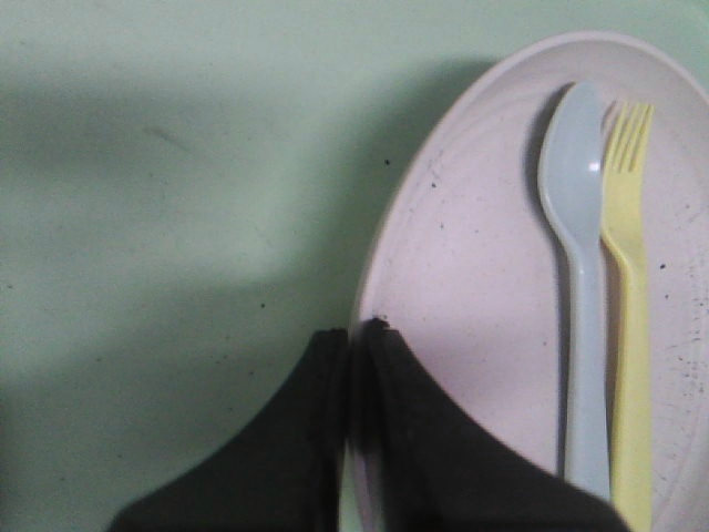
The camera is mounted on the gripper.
how far away is point (496, 444) from the camera in this shot
Answer:
Approximately 0.074 m.
Can you tell if point (624, 113) is closer to the camera than point (257, 236)? Reply YES or NO.
Answer:
NO
In this picture, how far from the camera is point (600, 461)?
Answer:
Roughly 0.192 m.
What's the depth to point (305, 173)?
Answer:
Maybe 0.172 m.
Looking at this photo, what's the depth of point (575, 108)?
Answer:
0.192 m from the camera.
From this vantage point, how far off is point (566, 123)?
Answer:
I'd say 0.190 m.
